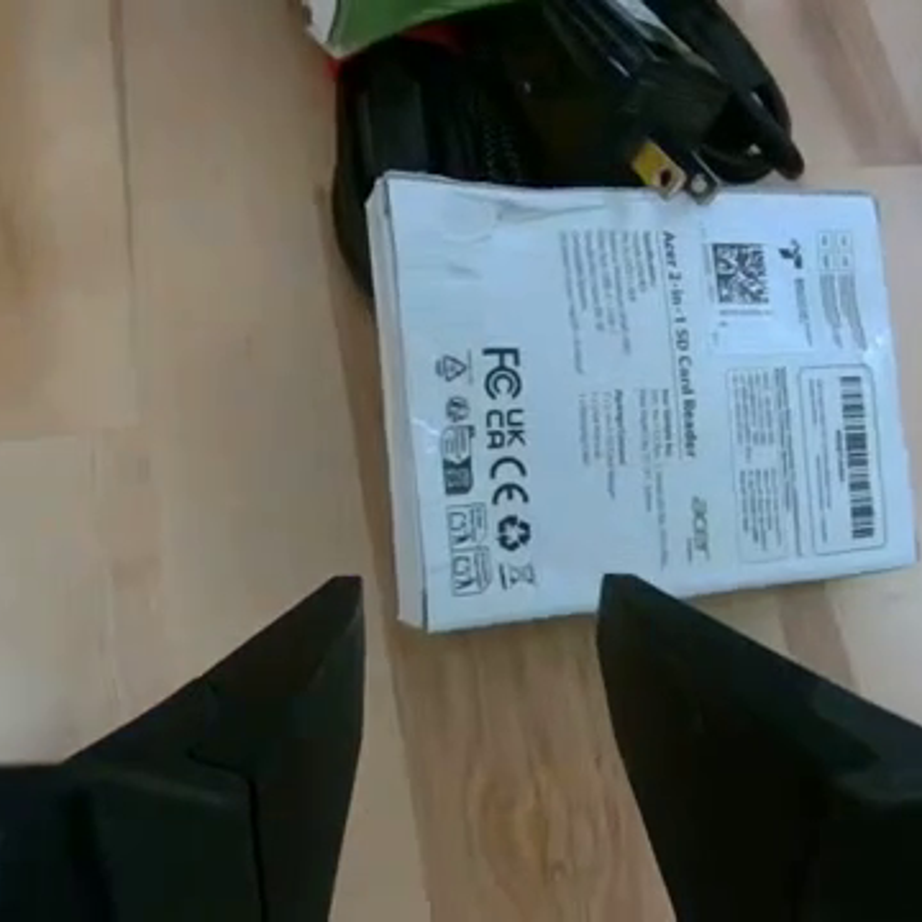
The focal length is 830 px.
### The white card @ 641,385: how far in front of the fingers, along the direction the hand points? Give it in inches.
2.6

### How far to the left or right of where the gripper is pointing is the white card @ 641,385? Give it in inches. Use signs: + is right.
+1.4

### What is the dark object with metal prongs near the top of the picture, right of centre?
It is a black power plug with two flat metal prongs.

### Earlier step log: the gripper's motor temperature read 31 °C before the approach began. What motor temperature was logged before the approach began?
31 °C

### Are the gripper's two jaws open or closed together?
The gripper's jaws are open, with a wide gap between them.

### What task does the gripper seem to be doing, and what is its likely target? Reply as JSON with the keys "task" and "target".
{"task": "approaching an item to pick it up", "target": "white box"}

